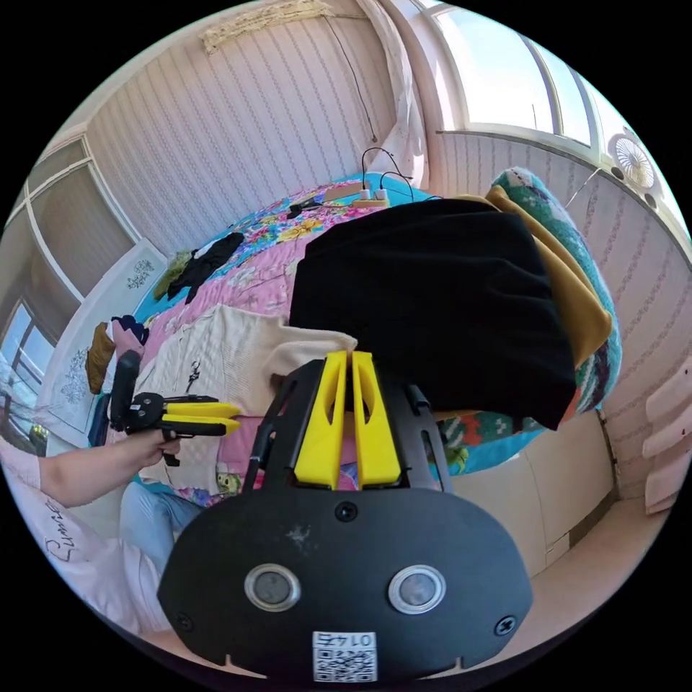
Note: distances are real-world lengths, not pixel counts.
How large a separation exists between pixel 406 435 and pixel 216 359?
0.489 metres

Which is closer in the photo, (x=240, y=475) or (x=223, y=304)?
(x=240, y=475)

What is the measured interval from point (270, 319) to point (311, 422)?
42.0 centimetres

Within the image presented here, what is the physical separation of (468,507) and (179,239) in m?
2.292

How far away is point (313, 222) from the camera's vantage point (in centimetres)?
78.1

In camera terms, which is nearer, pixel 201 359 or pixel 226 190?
pixel 201 359

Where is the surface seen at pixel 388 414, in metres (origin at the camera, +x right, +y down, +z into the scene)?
(0.016, 0.024, 0.079)

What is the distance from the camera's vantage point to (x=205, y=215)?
123.2 centimetres

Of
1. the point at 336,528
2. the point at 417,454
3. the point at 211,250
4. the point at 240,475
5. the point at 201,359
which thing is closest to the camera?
the point at 336,528

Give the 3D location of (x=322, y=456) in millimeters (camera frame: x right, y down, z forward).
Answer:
(-9, 35, 64)

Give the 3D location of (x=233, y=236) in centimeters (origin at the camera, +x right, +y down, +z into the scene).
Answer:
(-66.7, -67.9, 95.3)

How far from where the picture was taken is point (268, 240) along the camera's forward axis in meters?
0.811

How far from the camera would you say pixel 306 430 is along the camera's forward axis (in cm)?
7.2

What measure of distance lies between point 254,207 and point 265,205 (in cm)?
9.3

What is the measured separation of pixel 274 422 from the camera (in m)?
0.074

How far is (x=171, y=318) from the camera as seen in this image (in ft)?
2.278

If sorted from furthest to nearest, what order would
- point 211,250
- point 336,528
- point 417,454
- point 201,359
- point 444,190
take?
point 444,190 > point 211,250 > point 201,359 > point 417,454 > point 336,528

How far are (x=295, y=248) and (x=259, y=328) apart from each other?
1.247 ft

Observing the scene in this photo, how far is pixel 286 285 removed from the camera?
1.737 feet

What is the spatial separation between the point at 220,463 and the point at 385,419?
37.8cm

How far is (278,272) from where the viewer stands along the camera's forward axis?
57.3 centimetres

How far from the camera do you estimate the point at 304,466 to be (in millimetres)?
61

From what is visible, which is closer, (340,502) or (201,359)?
(340,502)
